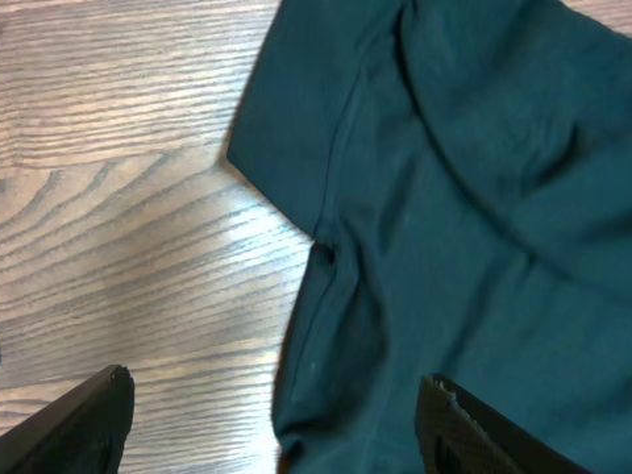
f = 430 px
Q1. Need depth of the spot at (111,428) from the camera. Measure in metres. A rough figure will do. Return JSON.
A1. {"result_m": 0.08}

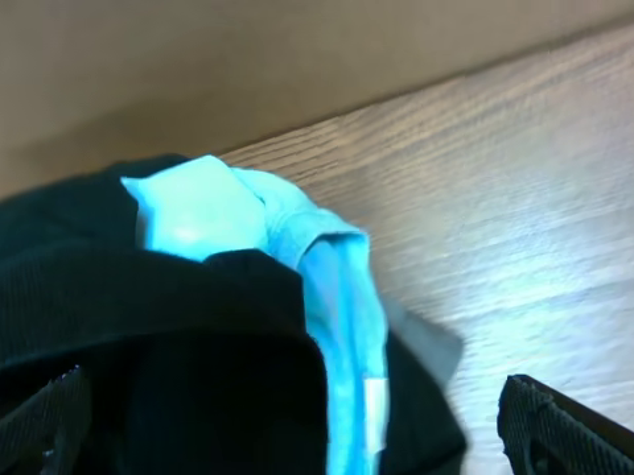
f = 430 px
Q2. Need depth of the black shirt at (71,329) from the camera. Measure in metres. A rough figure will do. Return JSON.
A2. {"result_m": 0.09}

